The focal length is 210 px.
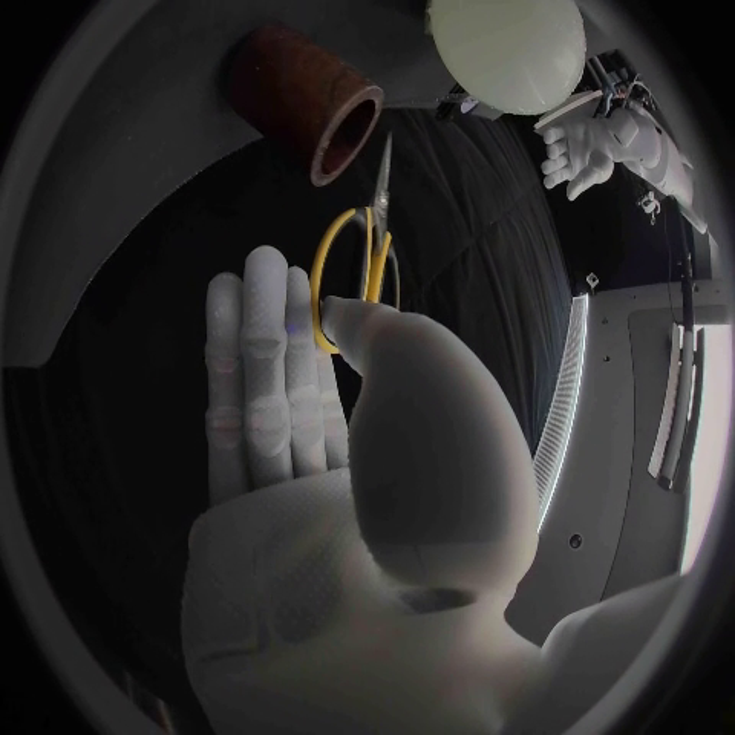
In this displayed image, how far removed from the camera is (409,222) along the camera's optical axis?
0.625 meters

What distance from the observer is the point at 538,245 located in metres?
1.210

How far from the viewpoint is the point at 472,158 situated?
83.0cm

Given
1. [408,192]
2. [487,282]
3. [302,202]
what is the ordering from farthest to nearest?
1. [487,282]
2. [408,192]
3. [302,202]

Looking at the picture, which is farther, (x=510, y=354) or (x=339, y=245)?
(x=510, y=354)

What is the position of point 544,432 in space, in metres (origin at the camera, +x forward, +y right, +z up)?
(1.193, 1.400, -0.402)

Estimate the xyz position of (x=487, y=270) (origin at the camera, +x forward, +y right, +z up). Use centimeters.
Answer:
(83.8, 59.8, 37.0)

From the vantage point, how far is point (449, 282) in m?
0.717

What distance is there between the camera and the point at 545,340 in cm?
123.4

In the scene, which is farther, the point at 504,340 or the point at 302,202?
the point at 504,340

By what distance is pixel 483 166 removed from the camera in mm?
874

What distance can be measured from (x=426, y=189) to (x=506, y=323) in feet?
2.236

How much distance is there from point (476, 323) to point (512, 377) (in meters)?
0.430

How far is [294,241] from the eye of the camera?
1.493 feet

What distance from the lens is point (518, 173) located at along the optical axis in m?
1.140

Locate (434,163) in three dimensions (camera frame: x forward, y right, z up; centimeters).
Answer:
(68.6, 30.7, 69.6)

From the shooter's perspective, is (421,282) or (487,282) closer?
(421,282)

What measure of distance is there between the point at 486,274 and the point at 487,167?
660 millimetres

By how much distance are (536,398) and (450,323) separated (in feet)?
3.470

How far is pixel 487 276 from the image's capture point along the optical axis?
838mm

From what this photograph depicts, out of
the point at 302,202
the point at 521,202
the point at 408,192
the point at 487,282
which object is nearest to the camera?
the point at 302,202

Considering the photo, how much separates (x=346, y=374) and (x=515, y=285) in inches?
43.69

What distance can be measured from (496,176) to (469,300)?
34.90 inches
